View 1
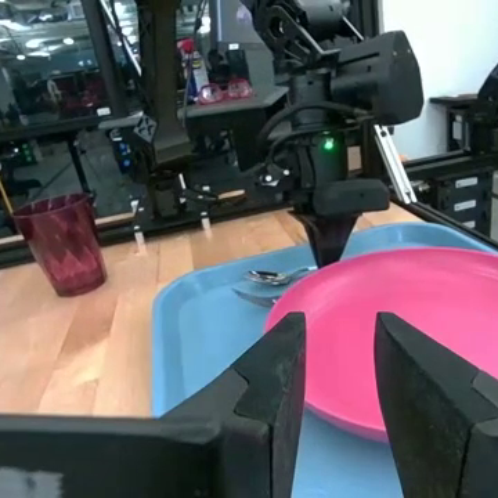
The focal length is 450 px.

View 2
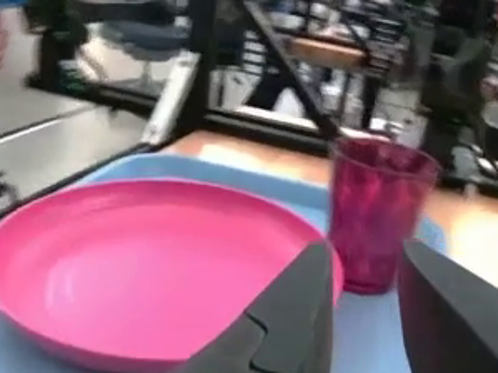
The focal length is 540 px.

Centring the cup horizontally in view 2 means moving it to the left.
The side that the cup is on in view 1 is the left.
